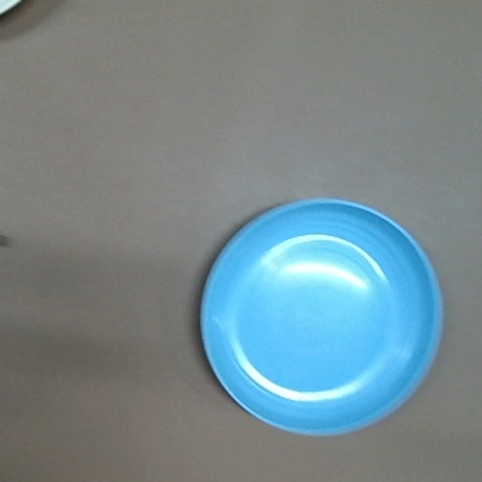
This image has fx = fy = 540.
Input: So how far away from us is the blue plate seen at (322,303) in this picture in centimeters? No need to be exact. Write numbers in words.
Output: Forty-six centimetres
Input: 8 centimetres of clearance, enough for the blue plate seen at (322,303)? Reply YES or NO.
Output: NO
